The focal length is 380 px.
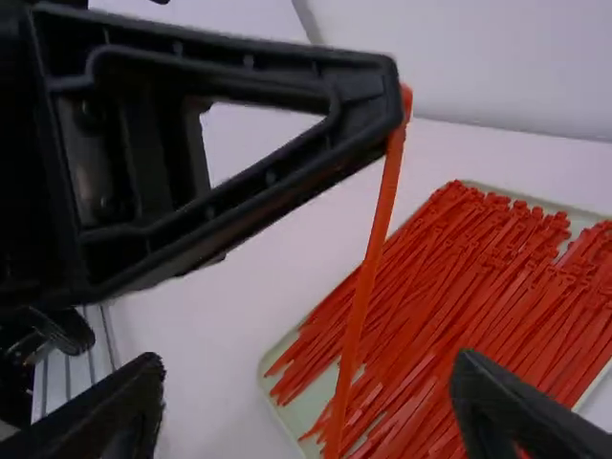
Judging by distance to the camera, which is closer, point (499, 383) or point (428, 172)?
point (499, 383)

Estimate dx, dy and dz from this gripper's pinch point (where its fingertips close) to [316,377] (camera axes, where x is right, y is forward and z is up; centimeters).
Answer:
(0.9, 31.0, -12.0)

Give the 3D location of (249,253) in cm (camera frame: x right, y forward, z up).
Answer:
(-9.7, 62.5, -3.3)

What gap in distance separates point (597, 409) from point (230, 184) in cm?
34.0

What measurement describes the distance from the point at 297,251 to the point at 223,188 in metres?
0.49

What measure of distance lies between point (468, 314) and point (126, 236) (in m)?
0.36

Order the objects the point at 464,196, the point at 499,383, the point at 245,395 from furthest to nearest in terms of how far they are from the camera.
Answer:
the point at 464,196, the point at 245,395, the point at 499,383

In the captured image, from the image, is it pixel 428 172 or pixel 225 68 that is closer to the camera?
pixel 225 68

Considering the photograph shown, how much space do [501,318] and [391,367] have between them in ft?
0.37

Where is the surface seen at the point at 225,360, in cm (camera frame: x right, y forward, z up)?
(-10.5, 48.0, -16.3)

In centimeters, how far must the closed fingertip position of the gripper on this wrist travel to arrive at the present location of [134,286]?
4.7

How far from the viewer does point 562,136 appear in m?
0.52

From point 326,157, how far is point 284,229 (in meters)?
0.55

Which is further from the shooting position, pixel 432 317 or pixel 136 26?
pixel 432 317

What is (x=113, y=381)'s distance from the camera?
0.07 m

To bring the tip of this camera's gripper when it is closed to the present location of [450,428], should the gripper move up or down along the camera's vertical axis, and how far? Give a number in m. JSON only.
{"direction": "down", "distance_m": 0.126}

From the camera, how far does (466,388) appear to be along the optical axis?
8.6 cm

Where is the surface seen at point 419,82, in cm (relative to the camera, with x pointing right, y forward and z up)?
(20.1, 67.0, 27.2)

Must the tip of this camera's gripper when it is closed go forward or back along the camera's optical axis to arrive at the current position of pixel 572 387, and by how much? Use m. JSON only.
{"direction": "forward", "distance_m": 0.192}

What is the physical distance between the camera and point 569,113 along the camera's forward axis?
0.49 meters

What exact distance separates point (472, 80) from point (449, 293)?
0.37 metres

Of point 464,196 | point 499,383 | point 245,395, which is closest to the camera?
point 499,383

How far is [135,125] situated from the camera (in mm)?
86

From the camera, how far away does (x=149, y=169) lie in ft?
0.29

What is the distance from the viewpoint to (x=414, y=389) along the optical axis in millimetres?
342

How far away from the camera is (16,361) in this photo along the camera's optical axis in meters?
0.62

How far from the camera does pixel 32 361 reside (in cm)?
62.3
